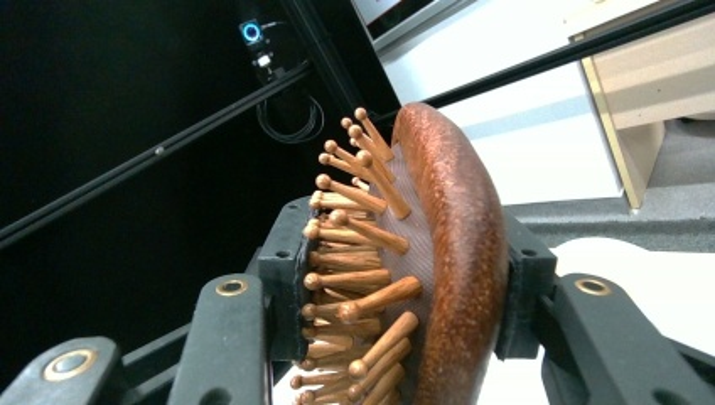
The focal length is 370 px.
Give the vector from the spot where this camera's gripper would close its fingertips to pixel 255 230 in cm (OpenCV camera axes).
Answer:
(-38.5, 9.8, 125.5)

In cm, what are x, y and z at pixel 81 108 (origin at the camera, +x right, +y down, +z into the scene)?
(-79.3, -27.0, 105.0)

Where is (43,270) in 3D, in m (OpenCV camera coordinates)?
(-0.849, 0.186, 0.984)

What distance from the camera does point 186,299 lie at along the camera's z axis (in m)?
1.205

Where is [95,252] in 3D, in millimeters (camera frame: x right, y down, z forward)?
(-756, 145, 1052)

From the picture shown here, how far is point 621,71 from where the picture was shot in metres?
1.107

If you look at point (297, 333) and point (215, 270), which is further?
point (215, 270)

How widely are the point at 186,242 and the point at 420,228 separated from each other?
127.1 centimetres

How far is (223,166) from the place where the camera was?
4.253 feet

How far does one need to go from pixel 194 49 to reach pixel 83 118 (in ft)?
1.356

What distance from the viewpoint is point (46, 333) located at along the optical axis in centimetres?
99.5

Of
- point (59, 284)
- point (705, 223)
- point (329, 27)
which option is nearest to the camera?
point (59, 284)

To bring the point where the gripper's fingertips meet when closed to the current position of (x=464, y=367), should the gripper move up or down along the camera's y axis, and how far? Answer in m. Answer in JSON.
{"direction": "down", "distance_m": 0.022}

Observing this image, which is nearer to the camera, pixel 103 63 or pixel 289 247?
pixel 289 247

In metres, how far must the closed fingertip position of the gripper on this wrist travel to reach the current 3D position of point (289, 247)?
0.039

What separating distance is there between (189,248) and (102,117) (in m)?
0.474

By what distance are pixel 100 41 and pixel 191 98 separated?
0.934 feet

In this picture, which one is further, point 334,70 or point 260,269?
point 334,70

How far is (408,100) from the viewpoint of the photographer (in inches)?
63.90

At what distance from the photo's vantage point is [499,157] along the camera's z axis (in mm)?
1501

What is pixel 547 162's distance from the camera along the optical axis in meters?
1.393

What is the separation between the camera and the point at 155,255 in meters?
1.151

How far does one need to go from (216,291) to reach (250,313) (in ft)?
0.034

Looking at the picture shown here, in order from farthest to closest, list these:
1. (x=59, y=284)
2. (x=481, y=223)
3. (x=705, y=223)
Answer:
(x=705, y=223) > (x=59, y=284) > (x=481, y=223)

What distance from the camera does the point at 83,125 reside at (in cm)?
104.9

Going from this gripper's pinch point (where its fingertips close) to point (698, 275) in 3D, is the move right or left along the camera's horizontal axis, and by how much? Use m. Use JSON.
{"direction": "right", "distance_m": 0.312}

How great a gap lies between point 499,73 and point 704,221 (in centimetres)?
79.9
